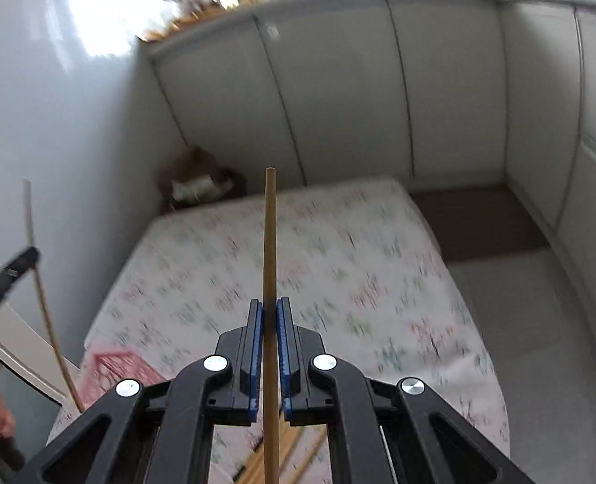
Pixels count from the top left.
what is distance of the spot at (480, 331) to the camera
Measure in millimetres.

about 556 mm

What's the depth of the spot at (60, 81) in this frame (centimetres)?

about 40.5 cm

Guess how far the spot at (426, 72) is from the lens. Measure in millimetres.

about 697 mm

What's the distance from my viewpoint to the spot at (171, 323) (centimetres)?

about 38.7 cm

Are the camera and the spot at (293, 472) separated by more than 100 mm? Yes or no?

yes

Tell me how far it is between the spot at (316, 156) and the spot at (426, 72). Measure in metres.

about 0.476 m

